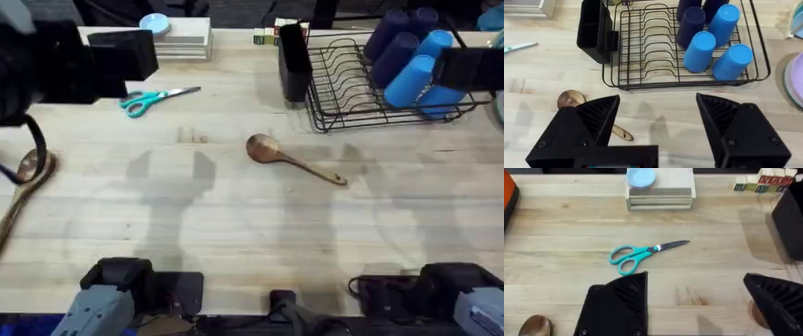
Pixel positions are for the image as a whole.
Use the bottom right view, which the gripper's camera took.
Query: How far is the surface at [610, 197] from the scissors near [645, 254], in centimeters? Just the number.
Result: 21.9
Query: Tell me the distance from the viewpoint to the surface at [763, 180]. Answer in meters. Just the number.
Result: 0.603
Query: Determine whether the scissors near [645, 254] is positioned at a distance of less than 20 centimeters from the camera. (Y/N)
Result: N
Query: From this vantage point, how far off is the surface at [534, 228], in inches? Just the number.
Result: 22.9
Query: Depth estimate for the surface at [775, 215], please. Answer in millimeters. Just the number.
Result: 540
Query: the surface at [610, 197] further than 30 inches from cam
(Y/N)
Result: N
